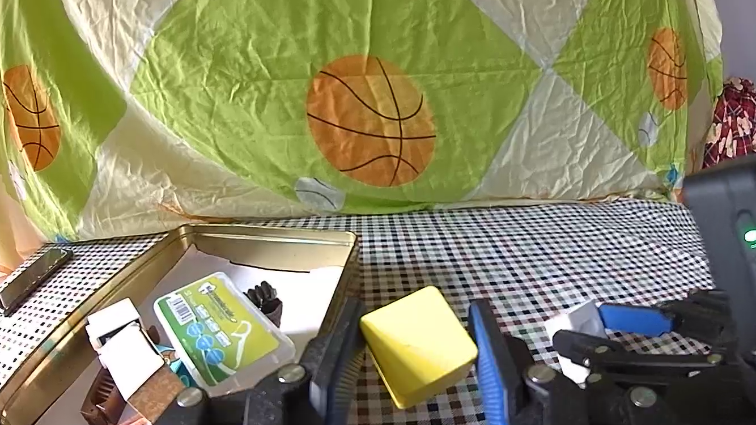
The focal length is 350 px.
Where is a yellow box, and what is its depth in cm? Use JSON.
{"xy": [418, 347], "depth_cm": 9.8}
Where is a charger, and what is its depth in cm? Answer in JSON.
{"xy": [574, 321], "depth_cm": 19.3}
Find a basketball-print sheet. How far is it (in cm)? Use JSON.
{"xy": [369, 60], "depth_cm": 36.0}
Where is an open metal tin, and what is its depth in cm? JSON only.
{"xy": [278, 230], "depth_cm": 29.9}
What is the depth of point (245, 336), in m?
0.148
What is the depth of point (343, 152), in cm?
39.2
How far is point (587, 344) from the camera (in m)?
0.164
